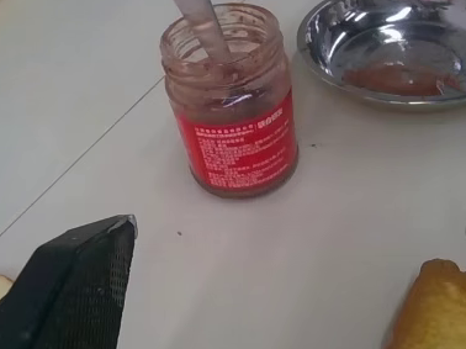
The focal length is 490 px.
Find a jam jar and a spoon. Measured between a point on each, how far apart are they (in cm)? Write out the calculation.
Jam jar: at (229, 100), depth ≈ 20.5 cm
Spoon: at (194, 4), depth ≈ 19.3 cm
Gap in the image plane ≈ 3.9 cm
Depth gap = 20.5 − 19.3 = 1.2 cm
Total distance = √(gap in the image plane² + depth gap²) = √(3.9² + 1.2²) = 4.1 cm
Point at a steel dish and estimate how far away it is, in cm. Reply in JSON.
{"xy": [418, 40], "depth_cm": 32.3}
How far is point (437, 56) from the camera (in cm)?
31.0
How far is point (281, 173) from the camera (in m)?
0.246
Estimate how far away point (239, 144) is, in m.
0.221
